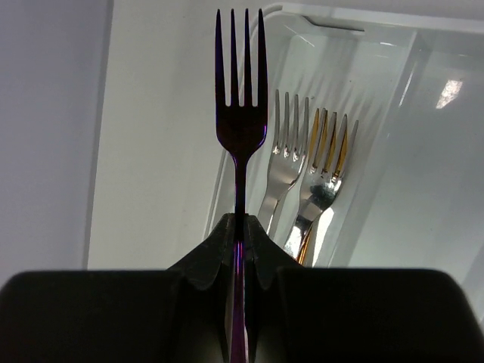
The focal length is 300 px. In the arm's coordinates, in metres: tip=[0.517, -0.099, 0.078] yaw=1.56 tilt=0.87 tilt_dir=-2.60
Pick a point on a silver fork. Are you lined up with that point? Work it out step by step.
Silver fork: pixel (286, 162)
Going straight down, the gripper lands at: (291, 198)
Offset right in the picture: about -0.002 m
Offset up in the picture: about 0.024 m
Picture right, in the arm's axes = (cos(yaw), sin(yaw)) = (cos(1.56), sin(1.56)) = (0.011, 1.000)
Picture up, in the arm's axes = (-sin(yaw), cos(yaw)) = (-1.000, 0.011)
Move = offset right * picture right + offset up * picture up = -0.002 * (0.011, 1.000) + 0.024 * (-1.000, 0.011) = (-0.024, -0.002) m
New position = tip + move = (0.517, -0.099) + (-0.024, -0.002) = (0.493, -0.101) m
Length of the move = sqrt((-0.024)^2 + (-0.002)^2) = 0.024 m
Lined up (within 0.02 m)? 0.024 >= 0.02, so no
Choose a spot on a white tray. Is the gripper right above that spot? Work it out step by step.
White tray: pixel (333, 17)
Going straight down, the gripper lands at: (291, 198)
Offset right in the picture: about 0.029 m
Offset up in the picture: about 0.107 m
Picture right, in the arm's axes = (cos(yaw), sin(yaw)) = (cos(1.56), sin(1.56)) = (0.011, 1.000)
Picture up, in the arm's axes = (-sin(yaw), cos(yaw)) = (-1.000, 0.011)
Move = offset right * picture right + offset up * picture up = 0.029 * (0.011, 1.000) + 0.107 * (-1.000, 0.011) = (-0.107, 0.030) m
New position = tip + move = (0.517, -0.099) + (-0.107, 0.030) = (0.410, -0.069) m
Length of the move = sqrt((-0.107)^2 + 0.030^2) = 0.111 m
Lined up (within 0.02 m)? 0.111 >= 0.02, so no
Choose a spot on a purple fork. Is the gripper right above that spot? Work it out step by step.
Purple fork: pixel (240, 114)
Going straight down, the gripper lands at: (291, 198)
Offset right in the picture: about 0.004 m
Offset up in the picture: about 0.052 m
Picture right, in the arm's axes = (cos(yaw), sin(yaw)) = (cos(1.56), sin(1.56)) = (0.011, 1.000)
Picture up, in the arm's axes = (-sin(yaw), cos(yaw)) = (-1.000, 0.011)
Move = offset right * picture right + offset up * picture up = 0.004 * (0.011, 1.000) + 0.052 * (-1.000, 0.011) = (-0.052, 0.005) m
New position = tip + move = (0.517, -0.099) + (-0.052, 0.005) = (0.465, -0.094) m
Length of the move = sqrt((-0.052)^2 + 0.005^2) = 0.052 m
Lined up (within 0.02 m)? 0.052 >= 0.02, so no
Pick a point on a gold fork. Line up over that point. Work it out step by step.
Gold fork: pixel (327, 159)
Going straight down, the gripper lands at: (291, 198)
Offset right in the picture: about 0.024 m
Offset up in the picture: about 0.027 m
Picture right, in the arm's axes = (cos(yaw), sin(yaw)) = (cos(1.56), sin(1.56)) = (0.011, 1.000)
Picture up, in the arm's axes = (-sin(yaw), cos(yaw)) = (-1.000, 0.011)
Move = offset right * picture right + offset up * picture up = 0.024 * (0.011, 1.000) + 0.027 * (-1.000, 0.011) = (-0.027, 0.024) m
New position = tip + move = (0.517, -0.099) + (-0.027, 0.024) = (0.490, -0.075) m
Length of the move = sqrt((-0.027)^2 + 0.024^2) = 0.036 m
Lined up already (within 0.02 m)? 0.036 >= 0.02, so no
